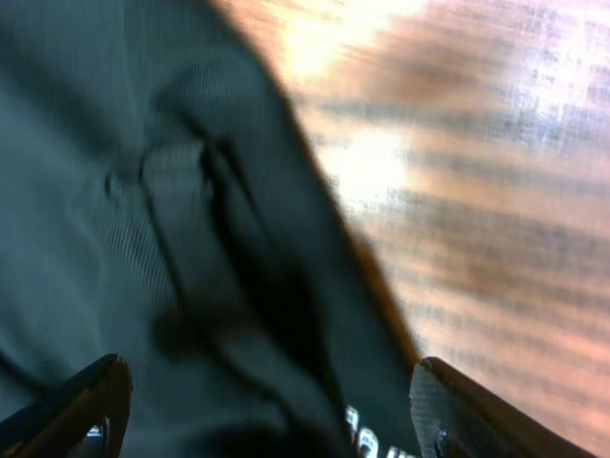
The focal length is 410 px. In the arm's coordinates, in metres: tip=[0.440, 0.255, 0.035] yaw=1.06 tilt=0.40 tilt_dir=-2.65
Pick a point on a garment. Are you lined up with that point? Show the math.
Garment: at (102, 218)
Spot straight below the gripper: (307, 318)
Error right in the picture ≈ -0.068 m
Error up in the picture ≈ 0.027 m
Picture right, in the arm's axes = (cos(yaw), sin(yaw)) = (cos(1.06), sin(1.06)) = (0.489, 0.872)
Picture up, in the arm's axes = (-sin(yaw), cos(yaw)) = (-0.872, 0.489)
Move = error right * picture right + error up * picture up = -0.068 * (0.489, 0.872) + 0.027 * (-0.872, 0.489) = (-0.057, -0.046) m
Goal = tip + move = (0.440, 0.255) + (-0.057, -0.046) = (0.383, 0.209) m
Length of the move = sqrt((-0.057)^2 + (-0.046)^2) = 0.073 m
Lined up (within 0.02 m)? 0.073 >= 0.02, so no
